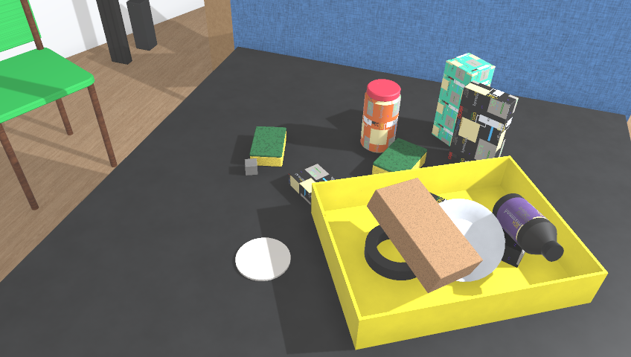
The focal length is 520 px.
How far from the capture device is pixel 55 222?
2125mm

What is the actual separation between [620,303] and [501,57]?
672mm

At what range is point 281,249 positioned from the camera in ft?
3.013

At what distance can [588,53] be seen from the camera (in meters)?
1.220

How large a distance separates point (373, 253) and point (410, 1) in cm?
70.0

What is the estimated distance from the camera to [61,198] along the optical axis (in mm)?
2230

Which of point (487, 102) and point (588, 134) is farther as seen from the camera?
point (588, 134)

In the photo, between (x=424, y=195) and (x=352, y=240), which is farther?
(x=352, y=240)

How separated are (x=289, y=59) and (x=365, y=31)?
234 mm

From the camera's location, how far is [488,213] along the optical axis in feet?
2.929

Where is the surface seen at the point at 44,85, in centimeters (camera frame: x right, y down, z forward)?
(-107.2, -36.6, 205.5)

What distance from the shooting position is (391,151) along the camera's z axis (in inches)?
42.85

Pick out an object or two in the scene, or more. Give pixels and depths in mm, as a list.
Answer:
- sponge (399, 158): 1072 mm
- coaster (263, 259): 901 mm
- box (481, 123): 1030 mm

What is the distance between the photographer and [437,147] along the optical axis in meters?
1.163

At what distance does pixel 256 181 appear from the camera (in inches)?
41.90

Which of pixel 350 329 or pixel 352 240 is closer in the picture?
pixel 350 329

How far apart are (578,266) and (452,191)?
0.892ft

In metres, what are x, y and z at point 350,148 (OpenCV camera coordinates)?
(0.079, -0.067, 1.155)
